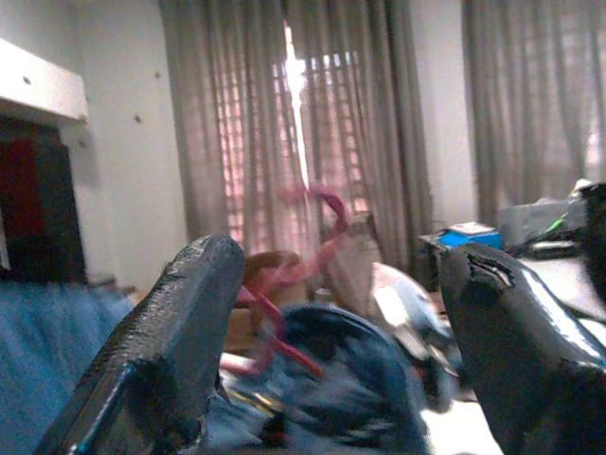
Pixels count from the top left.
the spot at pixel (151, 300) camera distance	6.9 centimetres
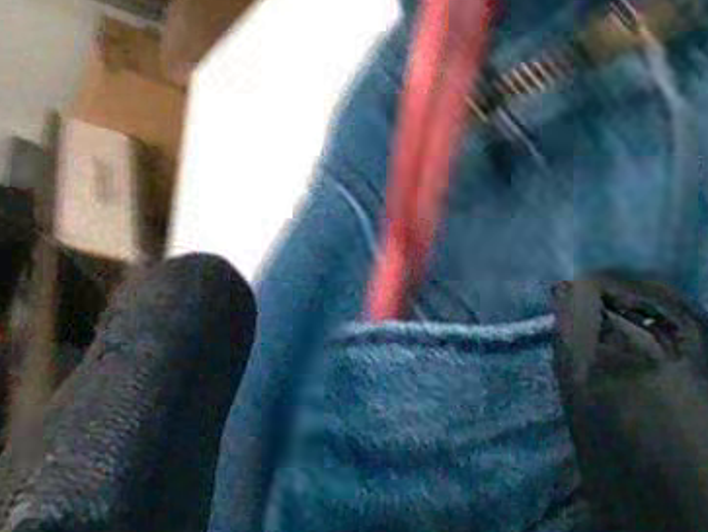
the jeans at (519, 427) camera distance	11.1 centimetres
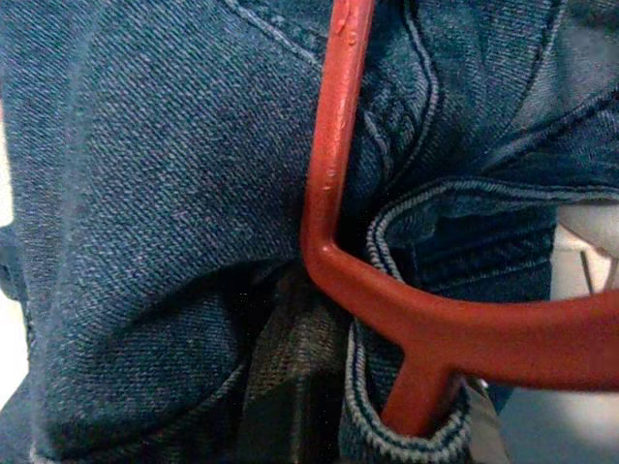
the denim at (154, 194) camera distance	5.9 centimetres
